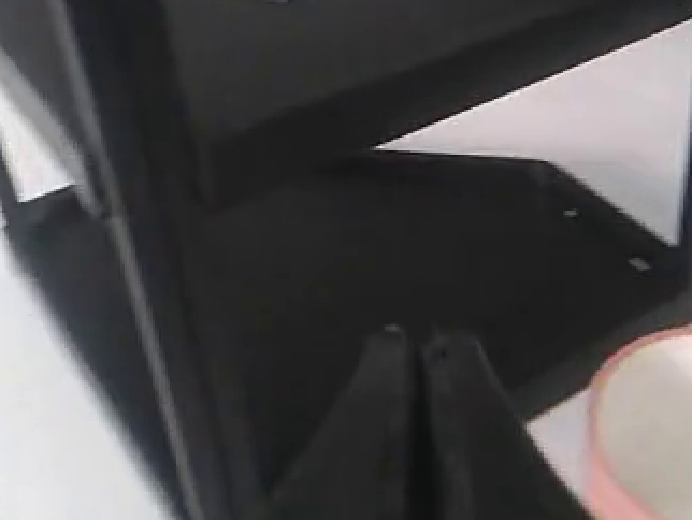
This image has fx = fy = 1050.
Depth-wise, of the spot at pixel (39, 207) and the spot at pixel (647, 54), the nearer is the spot at pixel (39, 207).
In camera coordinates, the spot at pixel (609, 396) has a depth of 32.1 cm.
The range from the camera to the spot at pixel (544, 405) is 41.9 cm.
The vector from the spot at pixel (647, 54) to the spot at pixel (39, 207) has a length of 37.3 cm.
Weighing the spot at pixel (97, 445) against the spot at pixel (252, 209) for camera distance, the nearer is the spot at pixel (97, 445).
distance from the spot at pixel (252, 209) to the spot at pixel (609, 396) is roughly 25.2 cm
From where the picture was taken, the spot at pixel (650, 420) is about 34.3 cm away.
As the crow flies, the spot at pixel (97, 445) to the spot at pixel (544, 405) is 17.5 cm.
